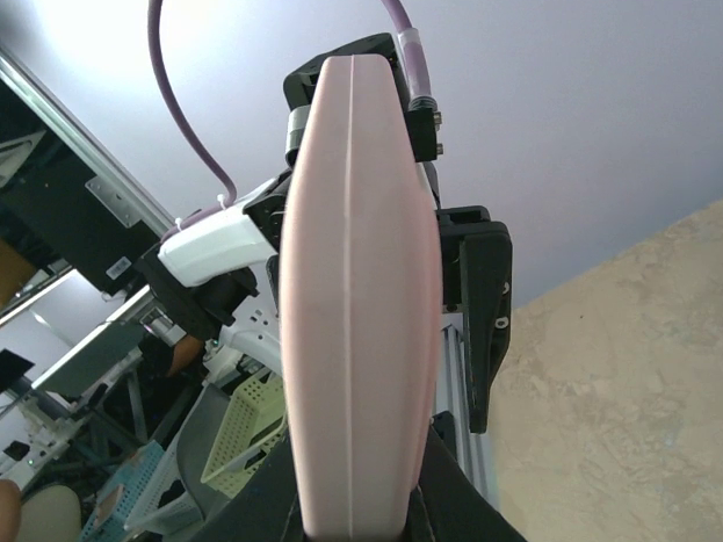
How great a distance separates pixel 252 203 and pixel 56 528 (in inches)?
60.07

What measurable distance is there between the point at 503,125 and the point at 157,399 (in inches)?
139.05

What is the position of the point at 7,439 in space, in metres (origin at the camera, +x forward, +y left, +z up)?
(2.930, 2.319, -1.102)

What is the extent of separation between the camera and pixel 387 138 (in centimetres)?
6.1

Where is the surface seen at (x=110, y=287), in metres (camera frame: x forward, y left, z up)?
(0.867, 0.484, -0.031)

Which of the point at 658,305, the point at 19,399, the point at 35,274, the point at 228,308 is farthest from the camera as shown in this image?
the point at 35,274

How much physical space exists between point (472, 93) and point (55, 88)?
0.669m

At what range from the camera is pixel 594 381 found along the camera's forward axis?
539mm

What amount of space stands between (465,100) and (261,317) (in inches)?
16.84

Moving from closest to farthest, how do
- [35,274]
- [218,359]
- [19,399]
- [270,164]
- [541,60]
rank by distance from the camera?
1. [541,60]
2. [270,164]
3. [218,359]
4. [19,399]
5. [35,274]

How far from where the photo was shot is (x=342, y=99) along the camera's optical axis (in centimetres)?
6.8

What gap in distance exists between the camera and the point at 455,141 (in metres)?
0.693

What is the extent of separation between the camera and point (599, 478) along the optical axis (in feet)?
1.468

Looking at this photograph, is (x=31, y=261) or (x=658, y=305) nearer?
(x=658, y=305)

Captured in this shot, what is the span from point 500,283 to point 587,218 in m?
0.612

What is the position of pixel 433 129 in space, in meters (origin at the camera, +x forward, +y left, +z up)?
(0.183, -0.029, 0.057)

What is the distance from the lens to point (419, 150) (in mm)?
187

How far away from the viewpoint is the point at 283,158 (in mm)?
740

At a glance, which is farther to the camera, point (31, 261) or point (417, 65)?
point (31, 261)

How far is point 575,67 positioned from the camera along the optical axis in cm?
62.4

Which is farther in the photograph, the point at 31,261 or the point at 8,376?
the point at 31,261

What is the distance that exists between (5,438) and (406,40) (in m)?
3.794

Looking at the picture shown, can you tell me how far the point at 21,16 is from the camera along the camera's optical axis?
0.682 meters
